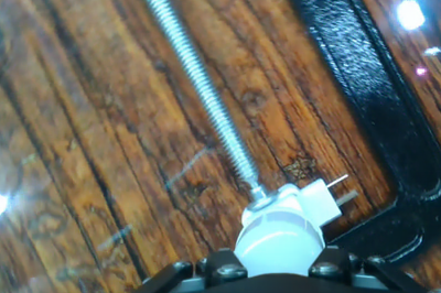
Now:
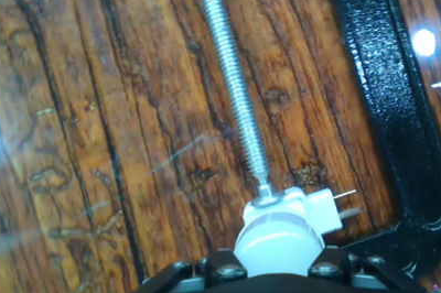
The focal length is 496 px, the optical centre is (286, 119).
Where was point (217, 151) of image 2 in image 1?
[205, 163]
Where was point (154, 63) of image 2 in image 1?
[125, 90]
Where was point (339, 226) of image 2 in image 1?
[338, 213]
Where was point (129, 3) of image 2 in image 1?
[88, 37]
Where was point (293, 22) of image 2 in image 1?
[253, 21]
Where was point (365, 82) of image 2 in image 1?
[335, 65]
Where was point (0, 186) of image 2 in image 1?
[0, 240]
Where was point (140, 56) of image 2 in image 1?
[110, 86]
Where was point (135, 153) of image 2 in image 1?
[124, 182]
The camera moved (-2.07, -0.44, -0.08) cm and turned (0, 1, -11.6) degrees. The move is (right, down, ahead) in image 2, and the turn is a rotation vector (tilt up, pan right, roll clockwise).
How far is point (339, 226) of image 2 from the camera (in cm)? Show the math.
Match in image 1: (338, 213)
Lens distortion: small
Corrected for the turn = (338, 213) rotated by (0, -1, 11.6) degrees = (309, 221)
Parallax in x = 309 − 339 = -30 px
Pixels from centre = 309 − 286 = 23 px
Depth = (focal length × move right − pixels from centre × move ahead) ÷ parallax = (496 × (-2.07) − 23 × (-0.08)) ÷ (-30) = (-1026.72 − (-1.84)) ÷ (-30) = -1024.88 ÷ (-30) = 34.2 cm
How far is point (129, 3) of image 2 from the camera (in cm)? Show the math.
Match in image 1: (88, 37)
Lens distortion: small
Corrected for the turn = (88, 37) rotated by (0, -1, 11.6) degrees = (99, -3)
Parallax in x = 99 − 129 = -30 px
Pixels from centre = 99 − 286 = -187 px
Depth = (focal length × move right − pixels from centre × move ahead) ÷ parallax = (496 × (-2.07) − (-187) × (-0.08)) ÷ (-30) = (-1026.72 − 14.96) ÷ (-30) = -1041.68 ÷ (-30) = 34.7 cm
